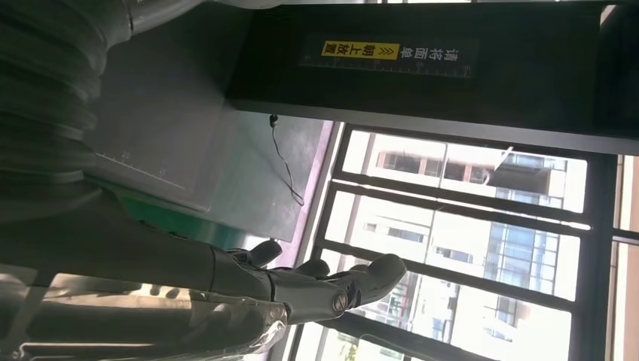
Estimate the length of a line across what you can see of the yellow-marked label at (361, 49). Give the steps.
True size ≈ 4.7 cm
Opposite edges: (323, 48), (398, 51)
Size in pixels = √((398 − 323)² + (51 − 48)²) = 75 px
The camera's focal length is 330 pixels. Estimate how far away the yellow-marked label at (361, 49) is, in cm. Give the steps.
Depth = focal length × true size ÷ size in pixels = 330 × 4.7 ÷ 75 = 20.7 cm
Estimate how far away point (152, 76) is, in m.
0.166
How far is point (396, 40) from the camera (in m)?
0.186
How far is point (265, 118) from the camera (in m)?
0.279
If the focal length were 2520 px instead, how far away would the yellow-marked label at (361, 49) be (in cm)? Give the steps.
Depth = focal length × true size ÷ size in pixels = 2520 × 4.7 ÷ 75 = 157.9 cm
